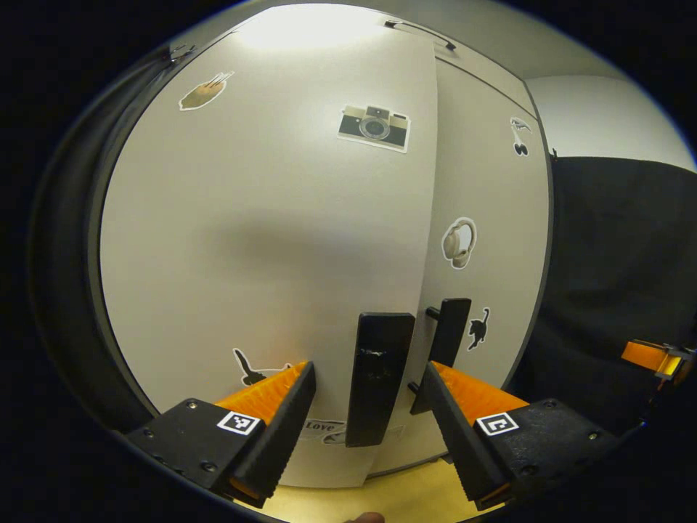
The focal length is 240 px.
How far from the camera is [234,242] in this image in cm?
11.4

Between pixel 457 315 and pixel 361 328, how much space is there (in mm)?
77

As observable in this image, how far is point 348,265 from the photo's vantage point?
0.432 ft

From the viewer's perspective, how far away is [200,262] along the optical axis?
110mm

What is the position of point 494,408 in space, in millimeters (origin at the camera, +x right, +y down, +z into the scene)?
(66, 79, 71)

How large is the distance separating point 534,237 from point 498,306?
111 millimetres

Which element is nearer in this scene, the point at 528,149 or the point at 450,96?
the point at 450,96

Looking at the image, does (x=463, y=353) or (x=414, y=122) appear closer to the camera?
(x=414, y=122)

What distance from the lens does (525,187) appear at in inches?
7.91

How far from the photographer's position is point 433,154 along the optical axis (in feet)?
0.437

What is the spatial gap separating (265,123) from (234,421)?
0.165 metres

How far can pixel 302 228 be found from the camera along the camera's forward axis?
0.401 ft

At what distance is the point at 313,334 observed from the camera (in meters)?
0.134

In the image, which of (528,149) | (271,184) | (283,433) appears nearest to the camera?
(283,433)

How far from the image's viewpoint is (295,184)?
117 mm

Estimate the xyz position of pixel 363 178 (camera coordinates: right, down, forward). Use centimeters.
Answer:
(0.8, -5.4, 12.6)

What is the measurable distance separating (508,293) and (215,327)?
0.907 feet
